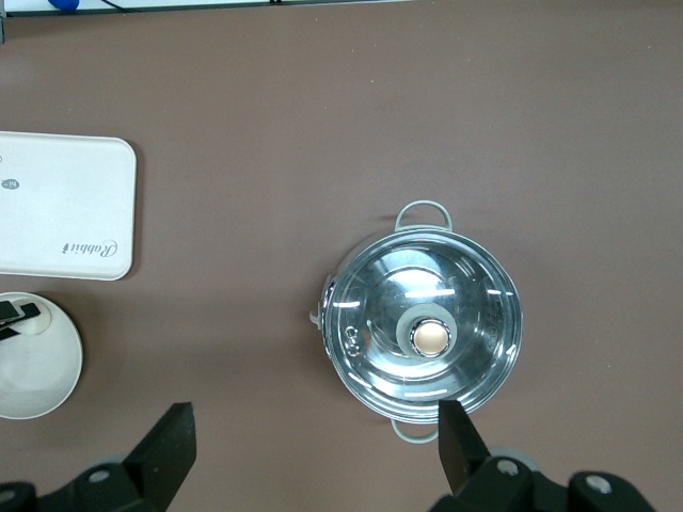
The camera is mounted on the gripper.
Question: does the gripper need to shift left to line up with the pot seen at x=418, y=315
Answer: No.

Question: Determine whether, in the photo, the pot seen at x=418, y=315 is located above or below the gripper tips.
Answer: In the photo, the pot seen at x=418, y=315 is above the gripper tips.

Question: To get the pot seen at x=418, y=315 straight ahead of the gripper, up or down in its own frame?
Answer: You'd move down.

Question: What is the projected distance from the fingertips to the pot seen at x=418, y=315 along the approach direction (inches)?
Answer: About 12.3 inches along the axis.

